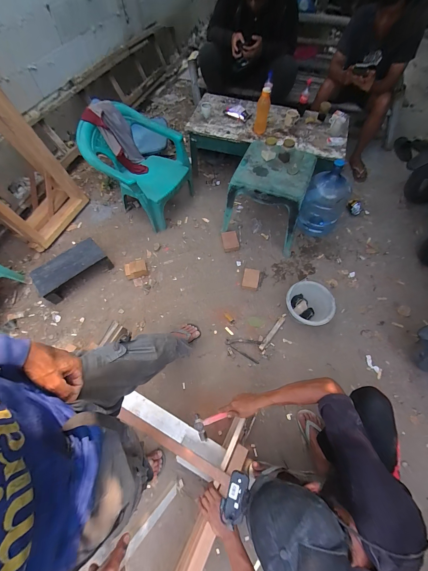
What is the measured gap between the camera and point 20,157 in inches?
57.16

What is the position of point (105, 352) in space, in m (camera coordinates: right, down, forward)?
(-0.279, 0.172, 0.617)

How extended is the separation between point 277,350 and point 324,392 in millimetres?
547

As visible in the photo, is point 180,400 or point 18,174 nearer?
point 180,400

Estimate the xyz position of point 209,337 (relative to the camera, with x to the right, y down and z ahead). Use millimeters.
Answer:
(-27, 294, 1351)

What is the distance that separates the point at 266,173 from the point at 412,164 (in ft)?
2.68

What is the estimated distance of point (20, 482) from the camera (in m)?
0.23

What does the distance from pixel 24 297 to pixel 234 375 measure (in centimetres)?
127.0

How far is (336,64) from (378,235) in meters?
1.00

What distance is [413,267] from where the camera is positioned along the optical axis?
140.4cm

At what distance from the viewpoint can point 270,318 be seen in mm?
1370

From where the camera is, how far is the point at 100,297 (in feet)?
4.70

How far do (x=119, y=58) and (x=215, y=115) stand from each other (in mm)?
891

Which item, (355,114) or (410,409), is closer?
(410,409)

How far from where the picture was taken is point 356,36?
123.4 cm

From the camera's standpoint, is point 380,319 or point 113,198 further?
point 113,198

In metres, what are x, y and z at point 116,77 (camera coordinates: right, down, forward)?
(-0.754, -1.605, 1.850)

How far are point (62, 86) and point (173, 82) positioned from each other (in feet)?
3.13

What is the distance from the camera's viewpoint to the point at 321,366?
125.1 cm

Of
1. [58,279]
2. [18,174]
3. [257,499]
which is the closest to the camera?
[257,499]

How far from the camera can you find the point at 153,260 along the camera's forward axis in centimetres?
155.0

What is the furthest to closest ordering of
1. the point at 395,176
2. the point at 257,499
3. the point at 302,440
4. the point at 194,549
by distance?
the point at 395,176 → the point at 302,440 → the point at 194,549 → the point at 257,499

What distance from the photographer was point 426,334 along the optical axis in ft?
3.25
